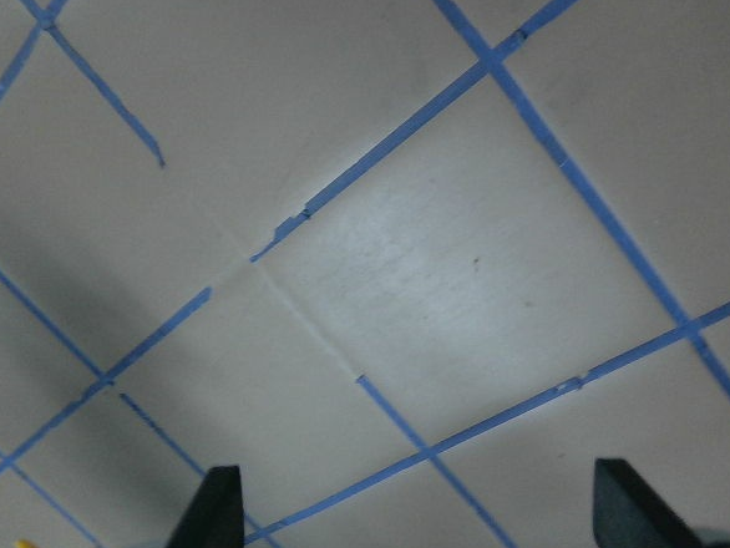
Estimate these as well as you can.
> From the camera, how far is the spot at pixel (x=254, y=297) (centimeters)? Round it. Answer in JSON.
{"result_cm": 51}
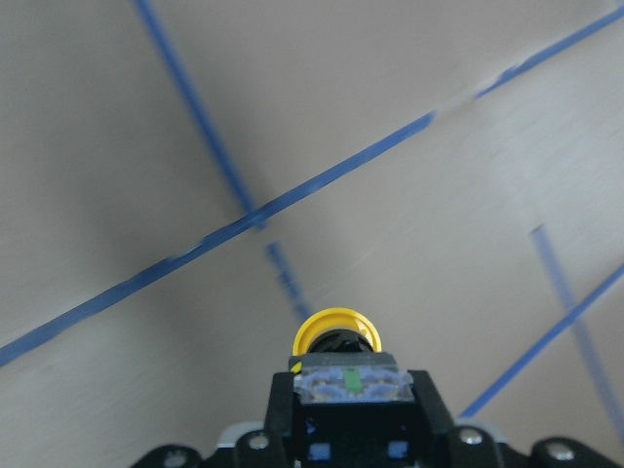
> From the camera, how far is the spot at pixel (x=470, y=16) (centimeters)? Round it. Answer in JSON.
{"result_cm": 43}
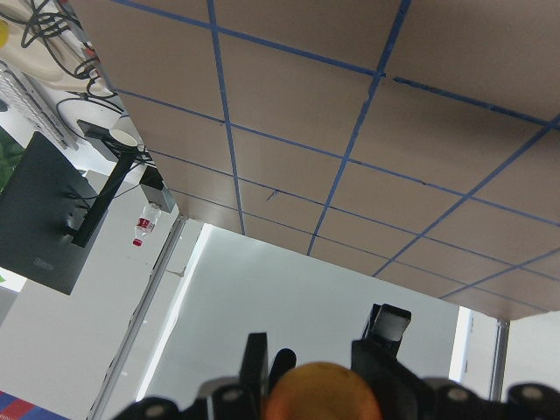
> From the camera, how far is the spot at pixel (x=45, y=389) (centimeters)? Round it. Answer in JSON.
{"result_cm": 235}
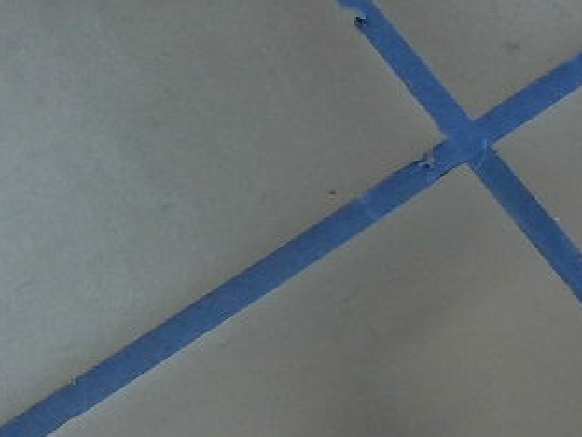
> From the camera, how far is the spot at pixel (x=138, y=43) (centimeters)? Round it. Answer in JSON.
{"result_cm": 30}
